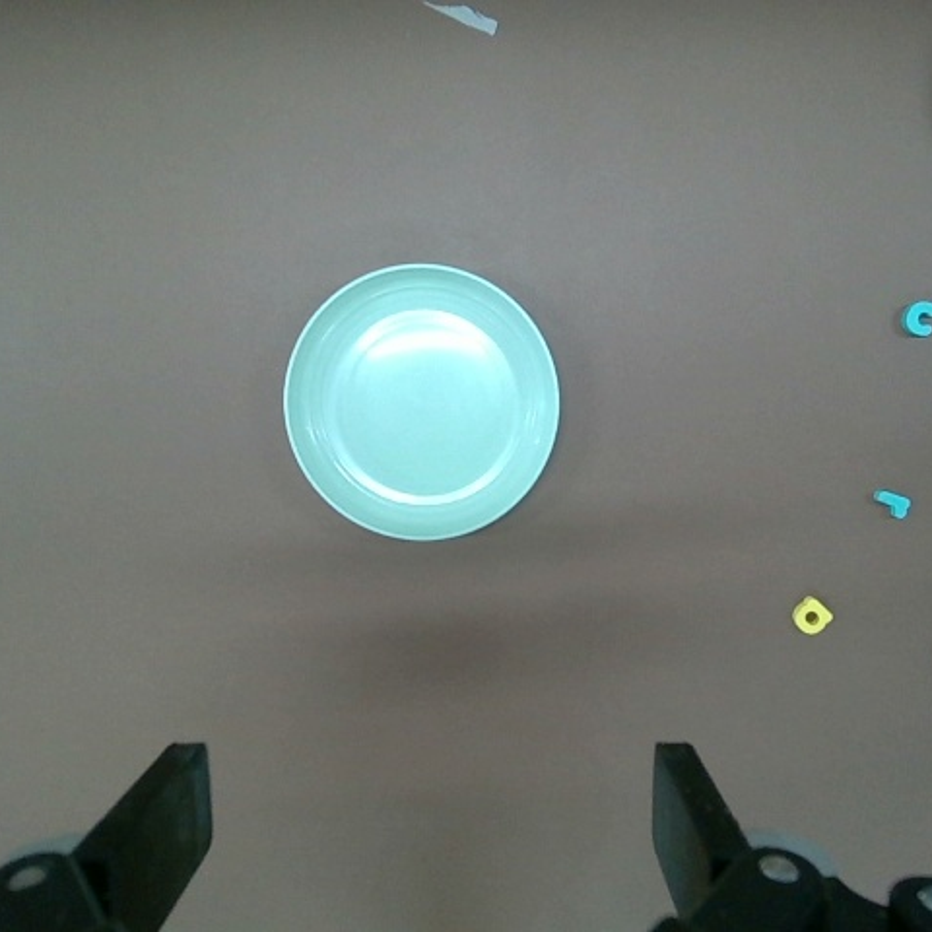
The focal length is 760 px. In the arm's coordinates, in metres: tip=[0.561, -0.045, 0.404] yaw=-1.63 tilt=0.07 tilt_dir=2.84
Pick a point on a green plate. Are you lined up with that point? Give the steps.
Green plate: at (422, 379)
Going straight down, the gripper lands at: (477, 471)
Offset right in the image ~ -0.039 m
Offset up in the image ~ 0.069 m
Image right, in the arm's axes = (cos(yaw), sin(yaw)) = (cos(-1.63), sin(-1.63)) = (-0.059, -0.998)
Image up, in the arm's axes = (-sin(yaw), cos(yaw)) = (0.998, -0.059)
Move = offset right * image right + offset up * image up = -0.039 * (-0.059, -0.998) + 0.069 * (0.998, -0.059) = (0.071, 0.035) m
Goal = tip + move = (0.561, -0.045) + (0.071, 0.035) = (0.632, -0.010) m
Distance to move = sqrt(0.071**2 + 0.035**2) = 0.079 m
Lined up (within 0.02 m)? 0.079 >= 0.02, so no
